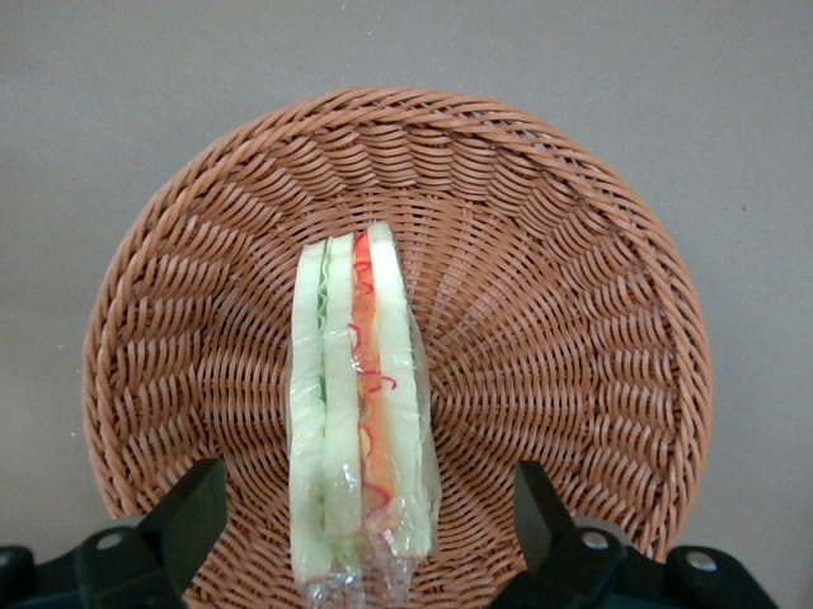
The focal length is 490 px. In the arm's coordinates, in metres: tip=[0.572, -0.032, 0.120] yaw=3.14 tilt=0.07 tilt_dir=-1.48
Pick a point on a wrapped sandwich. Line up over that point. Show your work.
Wrapped sandwich: at (357, 420)
Going straight down, the gripper lands at: (374, 463)
Error right in the picture ~ -0.007 m
Error up in the picture ~ 0.011 m
Picture right, in the arm's axes = (cos(yaw), sin(yaw)) = (cos(3.14), sin(3.14)) = (-1.000, 0.002)
Picture up, in the arm's axes = (-sin(yaw), cos(yaw)) = (-0.002, -1.000)
Move = error right * picture right + error up * picture up = -0.007 * (-1.000, 0.002) + 0.011 * (-0.002, -1.000) = (0.007, -0.011) m
New position = tip + move = (0.572, -0.032) + (0.007, -0.011) = (0.579, -0.043) m
Length of the move = sqrt(0.007**2 + (-0.011)**2) = 0.013 m
Lined up already (within 0.02 m)? 0.013 < 0.02, so yes
